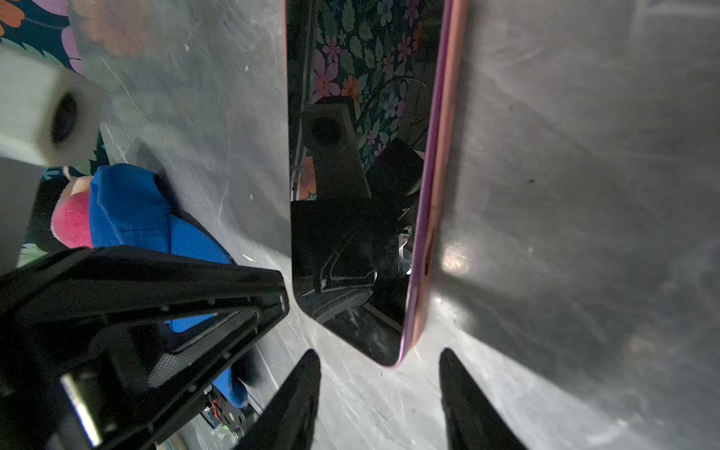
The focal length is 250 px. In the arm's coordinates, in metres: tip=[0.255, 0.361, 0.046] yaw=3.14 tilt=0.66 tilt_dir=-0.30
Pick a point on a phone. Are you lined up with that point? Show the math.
Phone: at (373, 60)
Where the gripper would land, going straight down: (388, 344)
Offset right in the image ≈ -0.013 m
Offset up in the image ≈ 0.100 m
Image right, in the arm's axes = (cos(yaw), sin(yaw)) = (cos(3.14), sin(3.14)) = (-1.000, 0.002)
Image up, in the arm's axes = (-sin(yaw), cos(yaw)) = (-0.002, -1.000)
Move = offset right × image right + offset up × image up = -0.013 × (-1.000, 0.002) + 0.100 × (-0.002, -1.000) = (0.013, -0.100) m
Target = tip + move = (0.255, 0.361) + (0.013, -0.100) = (0.268, 0.261) m
Distance to move = √(0.013² + (-0.100)²) = 0.101 m
Lined up (within 0.02 m)? 0.101 ≥ 0.02, so no
